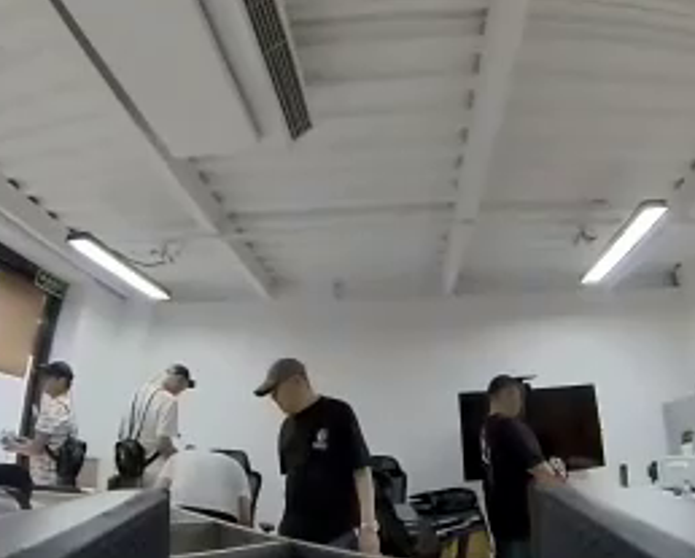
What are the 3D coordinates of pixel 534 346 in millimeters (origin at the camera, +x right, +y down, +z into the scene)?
(1838, 665, 3759)

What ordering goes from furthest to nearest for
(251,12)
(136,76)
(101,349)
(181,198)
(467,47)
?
(101,349), (181,198), (467,47), (136,76), (251,12)

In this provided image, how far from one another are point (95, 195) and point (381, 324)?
9.190 feet

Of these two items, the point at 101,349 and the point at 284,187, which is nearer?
the point at 284,187

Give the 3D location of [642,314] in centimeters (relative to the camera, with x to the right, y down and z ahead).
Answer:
(309.7, 37.0, 371.0)

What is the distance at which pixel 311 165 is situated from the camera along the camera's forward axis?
2.590 metres

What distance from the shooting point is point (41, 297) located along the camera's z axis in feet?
11.877

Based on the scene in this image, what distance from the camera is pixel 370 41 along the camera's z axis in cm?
174.1

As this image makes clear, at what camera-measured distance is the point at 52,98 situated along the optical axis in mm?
1933

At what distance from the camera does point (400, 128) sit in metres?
2.266

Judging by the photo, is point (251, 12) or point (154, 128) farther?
point (154, 128)

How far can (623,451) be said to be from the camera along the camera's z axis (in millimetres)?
3245

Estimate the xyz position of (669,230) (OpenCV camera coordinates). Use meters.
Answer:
(2.975, -0.451, 3.165)

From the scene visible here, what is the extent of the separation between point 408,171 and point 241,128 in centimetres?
120.6

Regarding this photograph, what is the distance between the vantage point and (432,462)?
136.84 inches

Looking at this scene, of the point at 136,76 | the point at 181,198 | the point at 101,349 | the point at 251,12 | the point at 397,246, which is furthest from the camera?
the point at 101,349

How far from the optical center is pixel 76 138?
2249 millimetres

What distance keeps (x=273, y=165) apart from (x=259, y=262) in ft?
4.797

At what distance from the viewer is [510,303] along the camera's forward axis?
3.959 meters

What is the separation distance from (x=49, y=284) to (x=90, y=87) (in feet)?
8.595

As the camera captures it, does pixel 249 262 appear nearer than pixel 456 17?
No

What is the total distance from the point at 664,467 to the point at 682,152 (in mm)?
2462

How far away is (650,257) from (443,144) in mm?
2931
